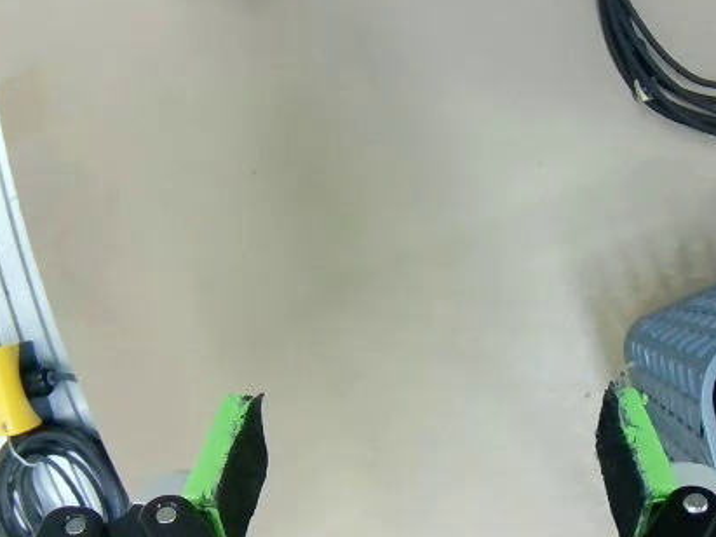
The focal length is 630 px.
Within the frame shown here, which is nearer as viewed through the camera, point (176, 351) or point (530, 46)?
point (530, 46)

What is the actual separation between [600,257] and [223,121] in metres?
0.219

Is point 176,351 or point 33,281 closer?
point 176,351

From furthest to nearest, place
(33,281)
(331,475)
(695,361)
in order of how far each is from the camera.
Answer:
(33,281) → (331,475) → (695,361)

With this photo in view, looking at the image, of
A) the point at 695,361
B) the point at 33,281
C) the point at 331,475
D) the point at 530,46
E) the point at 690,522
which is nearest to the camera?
the point at 690,522

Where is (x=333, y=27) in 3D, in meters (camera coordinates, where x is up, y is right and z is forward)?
(0.132, -0.016, 0.330)

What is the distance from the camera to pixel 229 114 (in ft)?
1.110

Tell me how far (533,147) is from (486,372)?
124mm

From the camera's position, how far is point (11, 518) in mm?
501

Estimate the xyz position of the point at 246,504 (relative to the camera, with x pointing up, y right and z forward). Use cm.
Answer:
(-4.8, -2.3, 12.1)

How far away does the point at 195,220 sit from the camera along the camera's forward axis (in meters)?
0.344

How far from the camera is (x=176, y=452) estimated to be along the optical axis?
35.3 centimetres

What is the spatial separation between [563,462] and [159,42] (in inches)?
13.12

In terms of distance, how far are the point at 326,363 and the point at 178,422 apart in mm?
97

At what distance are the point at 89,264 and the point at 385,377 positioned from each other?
0.605ft

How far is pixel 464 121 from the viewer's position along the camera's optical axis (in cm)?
32.6

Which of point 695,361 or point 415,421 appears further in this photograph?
point 415,421

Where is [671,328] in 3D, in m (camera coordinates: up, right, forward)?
(-0.030, 0.147, 0.272)

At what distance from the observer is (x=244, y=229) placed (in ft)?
1.119

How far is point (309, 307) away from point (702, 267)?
0.221 m

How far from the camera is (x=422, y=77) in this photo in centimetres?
32.7

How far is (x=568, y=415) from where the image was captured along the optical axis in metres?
0.329

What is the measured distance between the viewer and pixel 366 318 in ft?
1.106
